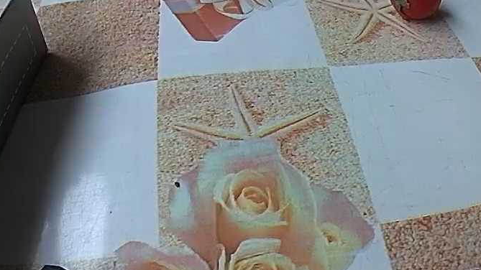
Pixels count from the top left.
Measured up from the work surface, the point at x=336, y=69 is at 0 mm.
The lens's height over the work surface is 114 mm.
